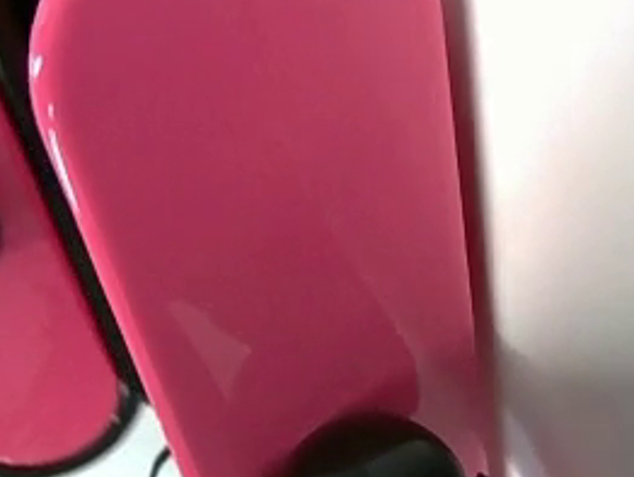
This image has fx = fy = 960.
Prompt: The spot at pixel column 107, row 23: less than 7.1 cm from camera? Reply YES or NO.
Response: NO

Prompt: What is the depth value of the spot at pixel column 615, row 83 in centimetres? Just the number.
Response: 9.5

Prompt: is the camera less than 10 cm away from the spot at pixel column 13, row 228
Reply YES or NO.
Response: NO

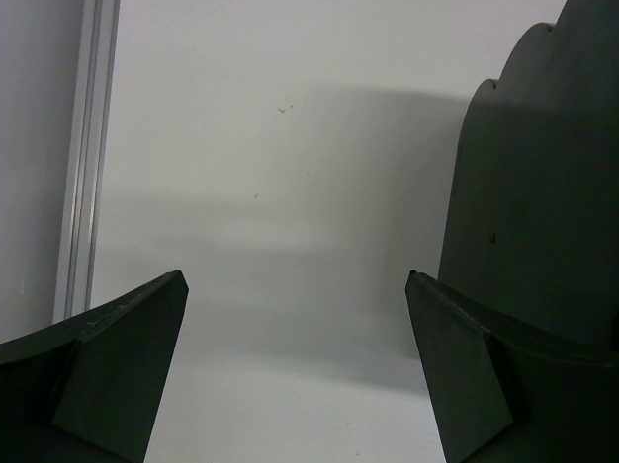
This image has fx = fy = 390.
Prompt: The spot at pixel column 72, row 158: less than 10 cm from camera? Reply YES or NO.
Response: NO

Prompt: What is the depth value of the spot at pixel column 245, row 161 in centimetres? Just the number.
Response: 28.7

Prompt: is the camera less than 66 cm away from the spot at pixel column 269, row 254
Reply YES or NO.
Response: YES

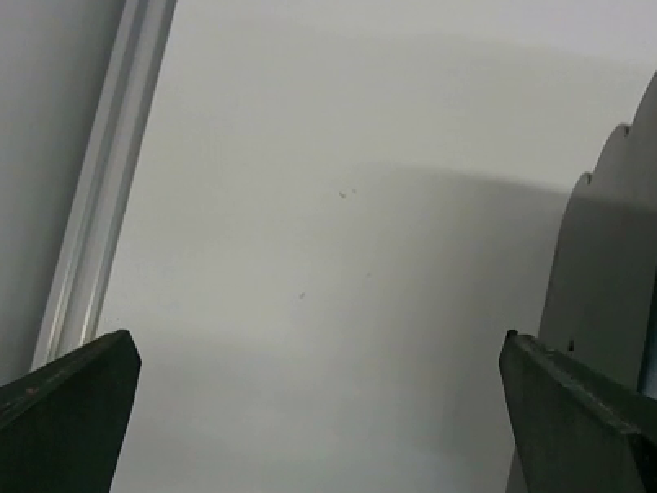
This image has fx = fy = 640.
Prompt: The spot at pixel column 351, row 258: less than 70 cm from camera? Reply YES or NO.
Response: YES

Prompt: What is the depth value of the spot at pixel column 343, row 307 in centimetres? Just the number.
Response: 37.3

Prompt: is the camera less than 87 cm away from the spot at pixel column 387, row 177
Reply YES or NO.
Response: YES

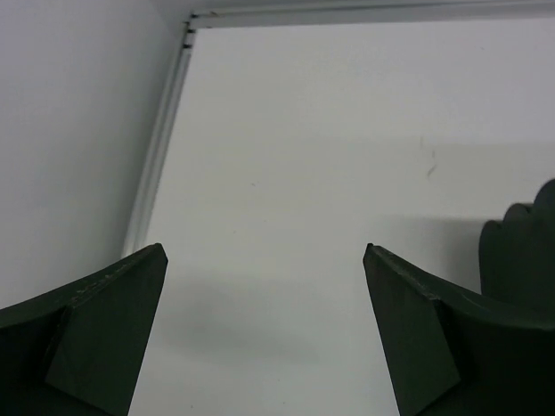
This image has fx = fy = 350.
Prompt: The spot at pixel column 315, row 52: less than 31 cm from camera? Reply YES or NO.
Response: NO

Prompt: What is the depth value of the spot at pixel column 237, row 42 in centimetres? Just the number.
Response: 52.4

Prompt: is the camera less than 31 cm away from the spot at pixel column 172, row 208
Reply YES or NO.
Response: NO

